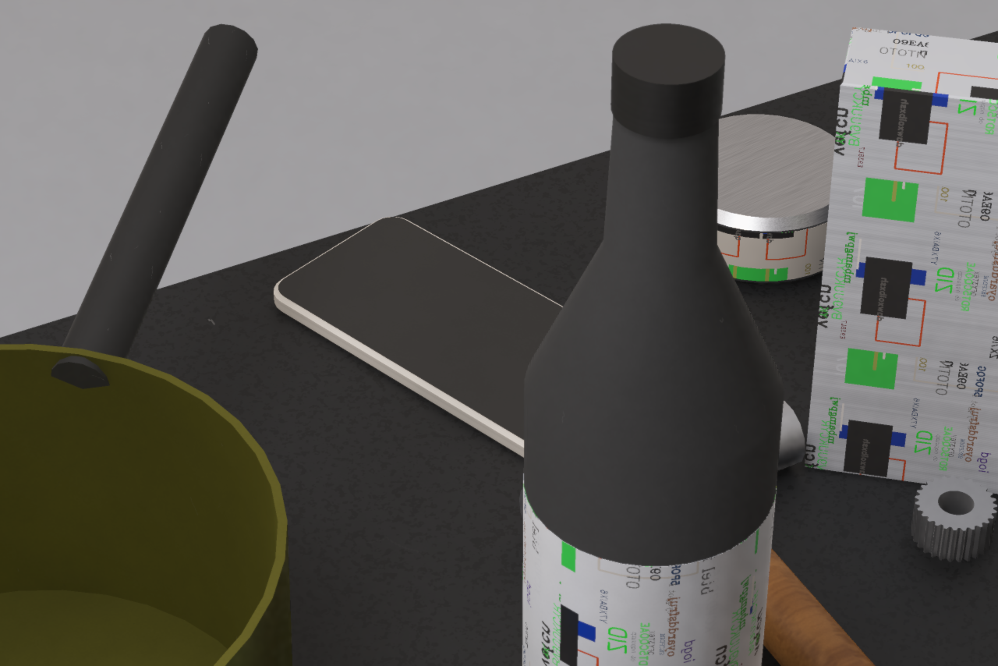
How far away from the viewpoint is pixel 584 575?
770 millimetres

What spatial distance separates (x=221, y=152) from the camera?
2.457m

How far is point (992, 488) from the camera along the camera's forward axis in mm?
1004

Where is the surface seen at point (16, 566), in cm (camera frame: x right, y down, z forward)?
(-17.5, 8.5, 95.3)

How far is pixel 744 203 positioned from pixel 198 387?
0.785ft

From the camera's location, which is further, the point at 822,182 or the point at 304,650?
the point at 822,182

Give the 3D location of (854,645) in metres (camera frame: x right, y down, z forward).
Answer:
(0.124, 0.109, 0.911)

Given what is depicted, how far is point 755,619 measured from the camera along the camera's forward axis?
31.45 inches

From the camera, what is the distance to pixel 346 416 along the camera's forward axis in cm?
104.3

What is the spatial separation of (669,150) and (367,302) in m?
0.405

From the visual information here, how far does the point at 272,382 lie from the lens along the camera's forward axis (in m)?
1.060

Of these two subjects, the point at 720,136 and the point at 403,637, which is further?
the point at 720,136

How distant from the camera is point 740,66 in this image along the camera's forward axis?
8.431ft

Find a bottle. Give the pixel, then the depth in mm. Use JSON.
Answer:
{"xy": [652, 402], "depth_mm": 731}

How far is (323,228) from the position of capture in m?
2.362

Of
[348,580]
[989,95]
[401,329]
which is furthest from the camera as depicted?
[401,329]

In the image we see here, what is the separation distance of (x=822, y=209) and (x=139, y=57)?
1.586m

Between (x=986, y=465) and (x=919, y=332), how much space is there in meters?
0.067
